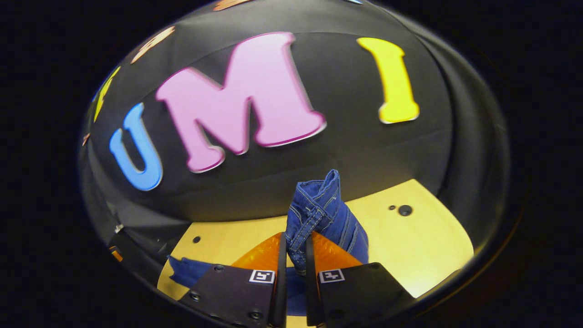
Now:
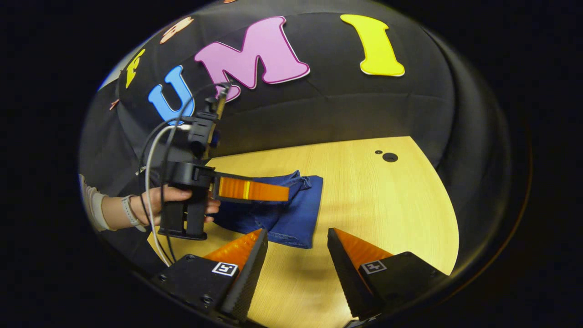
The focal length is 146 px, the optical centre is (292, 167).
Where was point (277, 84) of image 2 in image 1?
[278, 146]
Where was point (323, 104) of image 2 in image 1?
[334, 166]
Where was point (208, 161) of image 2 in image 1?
[189, 226]
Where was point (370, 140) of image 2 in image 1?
[379, 195]
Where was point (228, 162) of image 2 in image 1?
[217, 232]
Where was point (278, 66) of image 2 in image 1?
[279, 117]
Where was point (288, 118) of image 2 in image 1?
[291, 185]
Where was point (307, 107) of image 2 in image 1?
[316, 171]
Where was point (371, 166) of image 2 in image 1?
[389, 226]
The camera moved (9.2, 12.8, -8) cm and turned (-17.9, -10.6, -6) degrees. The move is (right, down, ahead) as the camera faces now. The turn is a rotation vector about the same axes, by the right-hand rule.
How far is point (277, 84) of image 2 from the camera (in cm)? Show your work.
In image 1: (278, 146)
Lens distortion: too large to triangulate
Depth ≈ 38.7 cm
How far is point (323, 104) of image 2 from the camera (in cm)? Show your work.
In image 1: (334, 166)
Lens distortion: too large to triangulate
Depth ≈ 42.4 cm
